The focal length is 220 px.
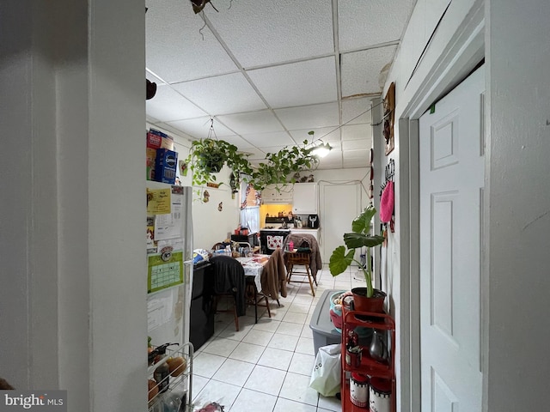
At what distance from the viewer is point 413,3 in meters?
1.00

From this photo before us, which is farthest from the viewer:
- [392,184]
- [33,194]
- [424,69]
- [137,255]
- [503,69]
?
[392,184]

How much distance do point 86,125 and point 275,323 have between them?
2.86 meters

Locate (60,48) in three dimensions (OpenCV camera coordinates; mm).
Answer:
(-539, -396, 543)

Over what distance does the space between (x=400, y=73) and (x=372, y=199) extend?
123 centimetres

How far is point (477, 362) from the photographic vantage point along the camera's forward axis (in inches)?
27.6

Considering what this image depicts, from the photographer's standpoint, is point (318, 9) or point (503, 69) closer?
point (503, 69)

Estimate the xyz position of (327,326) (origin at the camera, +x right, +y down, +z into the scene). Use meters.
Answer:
(0.45, 1.02, 1.83)

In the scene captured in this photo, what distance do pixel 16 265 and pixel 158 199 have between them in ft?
2.05

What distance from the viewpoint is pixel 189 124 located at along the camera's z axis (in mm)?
2545

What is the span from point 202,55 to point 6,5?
37.8 inches

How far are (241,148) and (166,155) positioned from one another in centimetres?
244

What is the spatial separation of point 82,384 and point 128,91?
78 centimetres

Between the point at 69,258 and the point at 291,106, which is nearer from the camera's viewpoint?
the point at 69,258

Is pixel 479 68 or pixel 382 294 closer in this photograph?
pixel 479 68

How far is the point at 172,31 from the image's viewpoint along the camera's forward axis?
1.17 metres

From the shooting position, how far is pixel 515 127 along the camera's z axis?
0.99ft

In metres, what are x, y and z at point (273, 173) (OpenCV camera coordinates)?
(-0.02, -0.41, 2.72)

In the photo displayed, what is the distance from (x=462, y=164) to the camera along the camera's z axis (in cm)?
79

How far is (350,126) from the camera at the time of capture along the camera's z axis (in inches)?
103

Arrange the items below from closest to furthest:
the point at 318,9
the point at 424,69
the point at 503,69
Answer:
the point at 503,69 < the point at 424,69 < the point at 318,9

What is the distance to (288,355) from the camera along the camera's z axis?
7.09 feet

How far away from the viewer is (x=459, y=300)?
2.66ft
